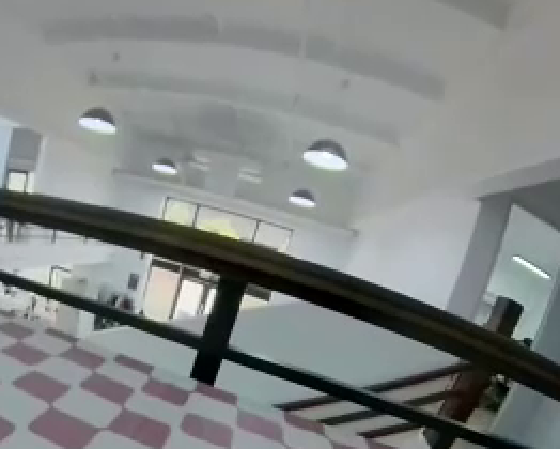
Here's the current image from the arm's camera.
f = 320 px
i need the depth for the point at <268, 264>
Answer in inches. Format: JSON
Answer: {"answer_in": 25.5}
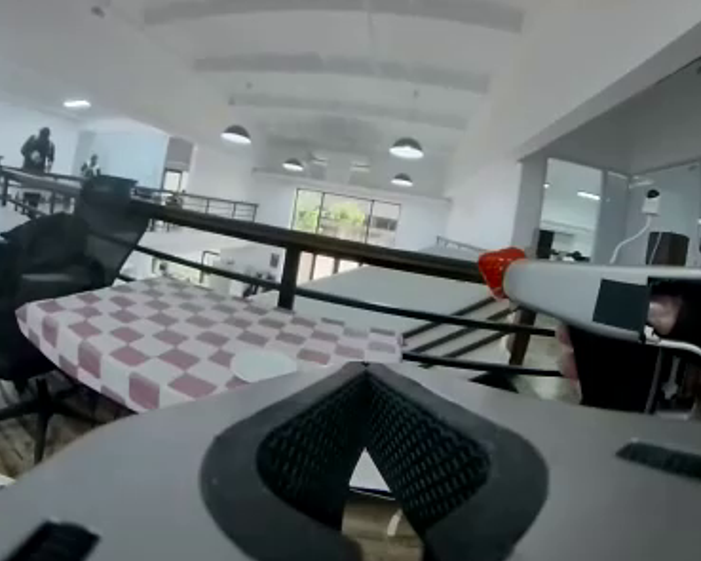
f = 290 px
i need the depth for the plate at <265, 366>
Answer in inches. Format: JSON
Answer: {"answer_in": 26.4}
